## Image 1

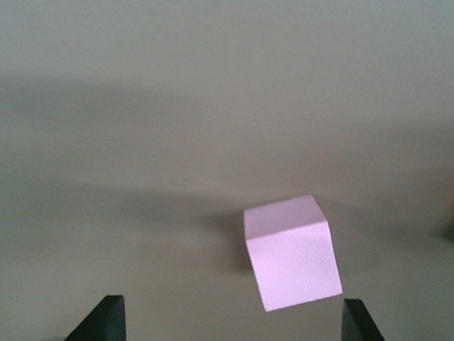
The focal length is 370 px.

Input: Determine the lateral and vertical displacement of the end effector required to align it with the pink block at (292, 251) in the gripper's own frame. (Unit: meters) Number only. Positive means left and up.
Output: [-0.035, 0.003]
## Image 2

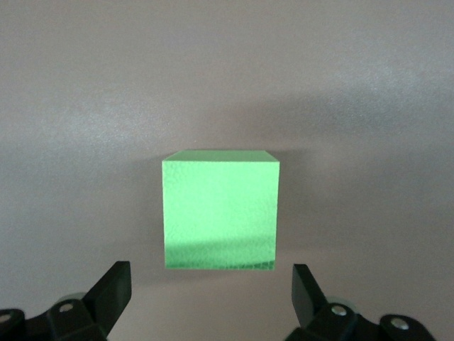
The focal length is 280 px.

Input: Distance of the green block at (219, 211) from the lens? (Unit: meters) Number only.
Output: 0.144
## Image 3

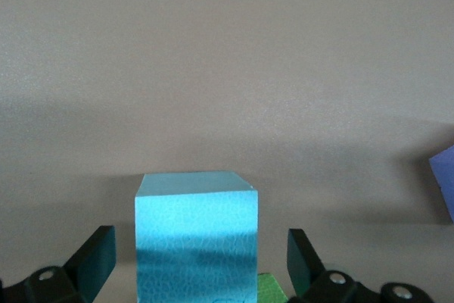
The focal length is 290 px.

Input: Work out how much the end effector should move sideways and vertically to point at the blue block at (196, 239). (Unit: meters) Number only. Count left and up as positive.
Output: [0.001, 0.015]
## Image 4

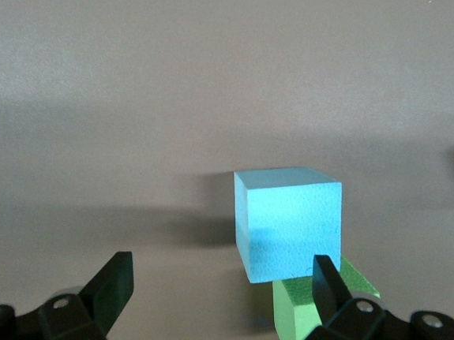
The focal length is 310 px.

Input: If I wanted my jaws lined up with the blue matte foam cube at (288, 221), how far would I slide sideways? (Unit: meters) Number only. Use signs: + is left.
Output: -0.037
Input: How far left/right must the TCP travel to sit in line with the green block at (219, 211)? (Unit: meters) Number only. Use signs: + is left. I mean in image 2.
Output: -0.005
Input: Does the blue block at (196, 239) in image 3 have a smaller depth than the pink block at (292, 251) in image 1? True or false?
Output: true
